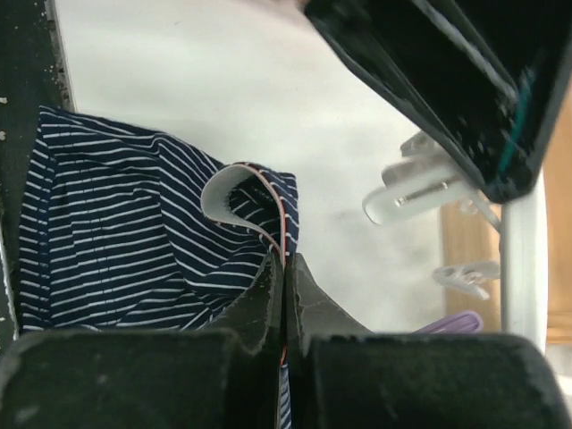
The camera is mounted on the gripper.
What's nearer the camera in this picture, point (273, 43) or point (120, 205)?
point (120, 205)
Depth to point (206, 164), please. (in centimeters)
about 26.7 cm
Looking at this photo, what's the depth of point (165, 85)? (in centimeters)
about 27.2 cm
How far are point (165, 85) and point (542, 61) from each other? (in centimeters)
about 23.8 cm
